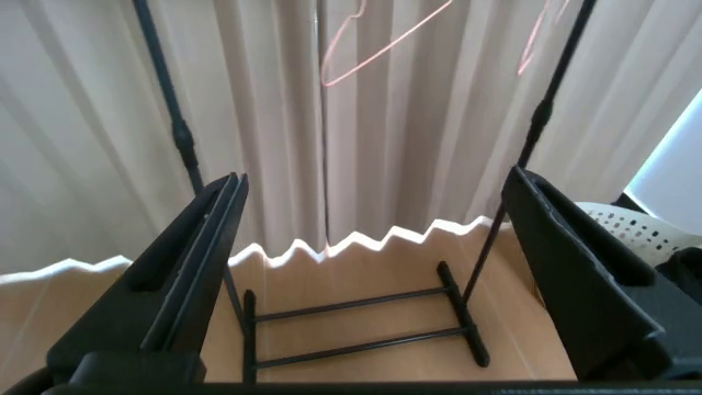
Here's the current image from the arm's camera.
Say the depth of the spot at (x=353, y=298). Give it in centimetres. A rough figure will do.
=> 135
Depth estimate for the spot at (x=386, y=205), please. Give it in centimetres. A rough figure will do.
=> 141
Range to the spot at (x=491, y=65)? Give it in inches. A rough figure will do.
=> 44
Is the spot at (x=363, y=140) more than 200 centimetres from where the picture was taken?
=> nope
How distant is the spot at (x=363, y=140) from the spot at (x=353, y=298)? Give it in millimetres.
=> 593
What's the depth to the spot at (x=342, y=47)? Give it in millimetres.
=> 961
